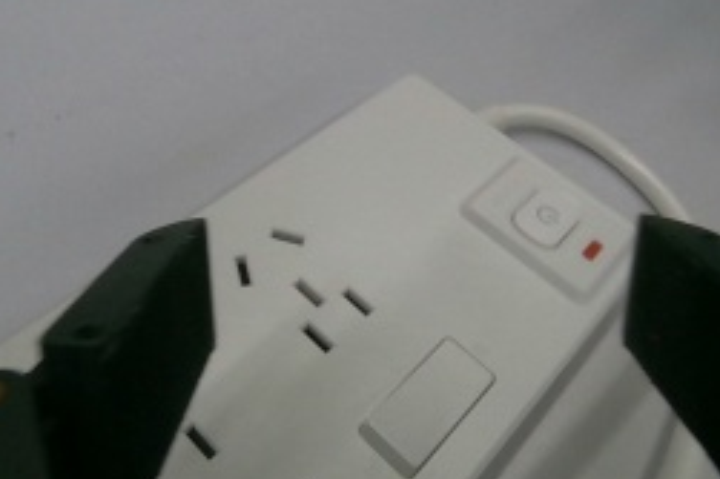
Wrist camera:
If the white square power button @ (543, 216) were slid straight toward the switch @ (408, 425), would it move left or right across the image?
Left.

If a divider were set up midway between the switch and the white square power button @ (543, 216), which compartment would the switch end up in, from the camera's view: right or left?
Left.

